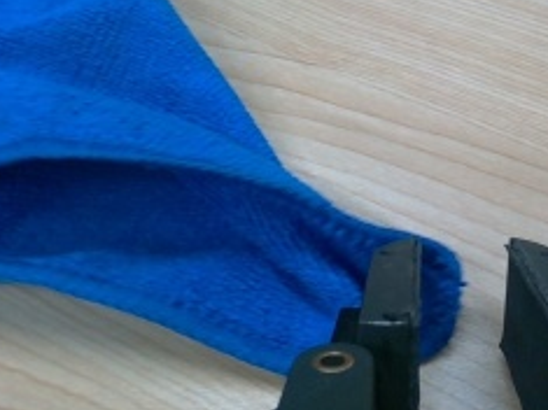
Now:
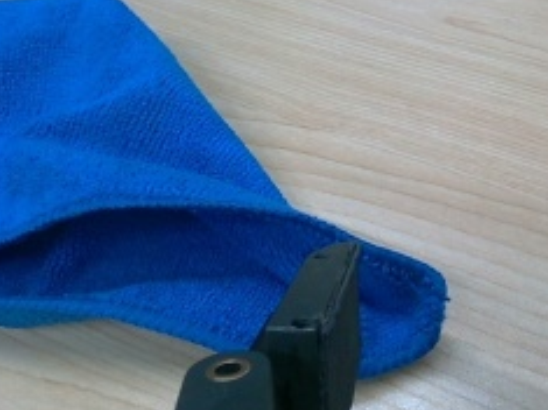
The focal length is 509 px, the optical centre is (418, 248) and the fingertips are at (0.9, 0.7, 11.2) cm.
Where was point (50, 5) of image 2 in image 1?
out of view
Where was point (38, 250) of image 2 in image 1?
out of view
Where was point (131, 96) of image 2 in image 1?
[84, 10]
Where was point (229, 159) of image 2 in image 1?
[203, 95]
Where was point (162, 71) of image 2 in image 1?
out of view
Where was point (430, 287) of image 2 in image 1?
[443, 269]
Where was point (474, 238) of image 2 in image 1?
[501, 209]
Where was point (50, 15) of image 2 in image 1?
out of view
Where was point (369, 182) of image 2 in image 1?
[376, 132]
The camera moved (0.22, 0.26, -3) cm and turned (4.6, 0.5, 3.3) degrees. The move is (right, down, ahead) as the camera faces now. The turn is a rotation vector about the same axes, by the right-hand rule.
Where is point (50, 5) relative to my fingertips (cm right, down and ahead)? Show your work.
In image 1: out of view, so can't triangulate
Depth ≈ 20.4 cm
Right of the camera ≈ -15.0 cm
Down from the camera ≈ -9.9 cm
Offset = (right, down, depth) - fingertips = (-15.0, -9.9, 20.4) - (0.9, 0.7, 11.2) = (-15.9, -10.6, 9.2) cm
Between the fingers? no
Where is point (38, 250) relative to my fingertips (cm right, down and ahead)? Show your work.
In image 1: out of view, so can't triangulate
Depth ≈ 15.9 cm
Right of the camera = (x - centre x) * depth / focal length = (38 - 418) * 15.9 / 509 = -11.9 cm
Down from the camera = (y - centre y) * depth / focal length = (250 - 248) * 15.9 / 509 = 0.1 cm
Offset = (right, down, depth) - fingertips = (-11.9, 0.1, 15.9) - (0.9, 0.7, 11.2) = (-12.8, -0.6, 4.7) cm
Between the fingers? no
